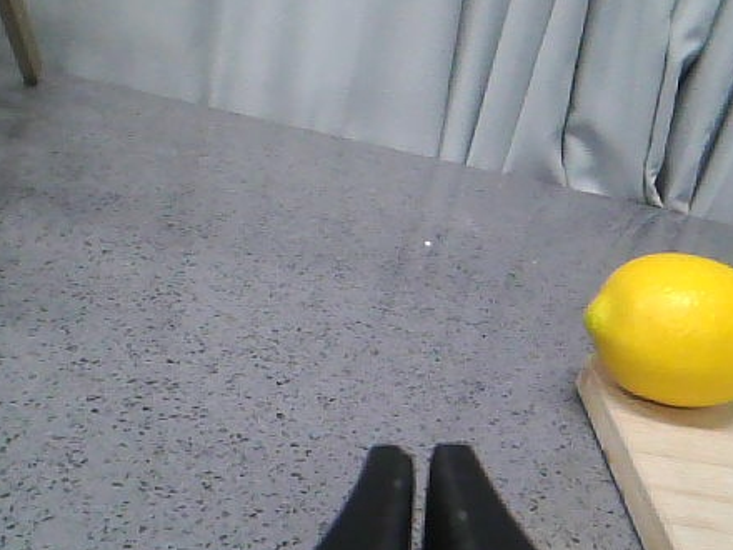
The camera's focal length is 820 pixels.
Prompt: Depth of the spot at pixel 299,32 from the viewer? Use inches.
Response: 26.5 in

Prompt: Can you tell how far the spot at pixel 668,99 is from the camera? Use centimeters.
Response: 65.9 cm

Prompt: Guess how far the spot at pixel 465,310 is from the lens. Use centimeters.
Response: 44.3 cm

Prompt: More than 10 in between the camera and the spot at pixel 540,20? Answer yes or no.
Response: yes

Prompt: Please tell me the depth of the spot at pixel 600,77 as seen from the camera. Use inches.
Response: 26.5 in

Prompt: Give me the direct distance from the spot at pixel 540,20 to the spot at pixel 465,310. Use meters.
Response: 0.314 m

